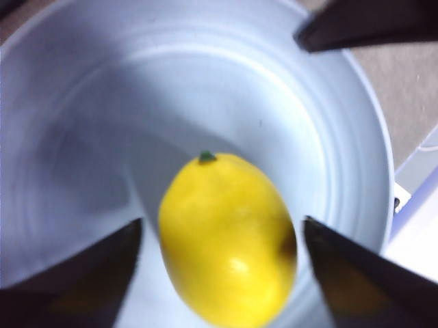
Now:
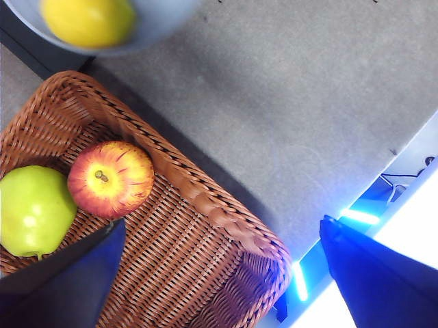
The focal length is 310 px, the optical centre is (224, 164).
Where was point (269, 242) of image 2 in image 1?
out of view
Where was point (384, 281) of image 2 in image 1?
on the gripper
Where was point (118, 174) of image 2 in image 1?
out of view
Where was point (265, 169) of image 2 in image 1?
hidden
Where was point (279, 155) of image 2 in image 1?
hidden
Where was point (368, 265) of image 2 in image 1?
on the gripper
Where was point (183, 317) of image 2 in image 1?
on the gripper
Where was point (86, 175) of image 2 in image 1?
out of view
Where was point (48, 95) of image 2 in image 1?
out of view
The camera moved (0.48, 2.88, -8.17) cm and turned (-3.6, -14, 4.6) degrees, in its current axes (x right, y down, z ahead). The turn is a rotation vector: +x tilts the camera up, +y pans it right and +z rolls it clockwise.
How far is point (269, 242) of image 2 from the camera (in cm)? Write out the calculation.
In image 1: out of view, so can't triangulate
Depth by eye ≈ 28.9 cm
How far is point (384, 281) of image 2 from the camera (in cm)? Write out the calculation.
In image 1: it moves with the camera, so can't triangulate
Depth by eye ≈ 7.4 cm
